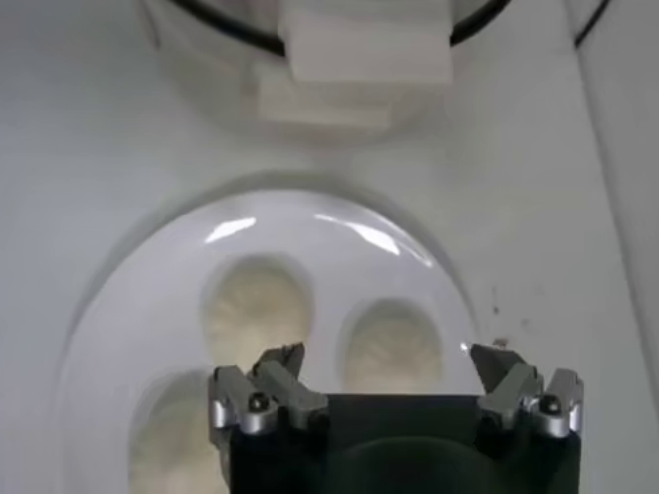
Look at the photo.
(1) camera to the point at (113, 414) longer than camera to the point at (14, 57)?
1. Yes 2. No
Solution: 2
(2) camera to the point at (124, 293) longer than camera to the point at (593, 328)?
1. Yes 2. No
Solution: 2
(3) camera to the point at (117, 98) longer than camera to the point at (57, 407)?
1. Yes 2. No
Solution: 1
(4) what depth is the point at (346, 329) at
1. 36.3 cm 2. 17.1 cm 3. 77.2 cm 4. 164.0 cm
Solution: 1
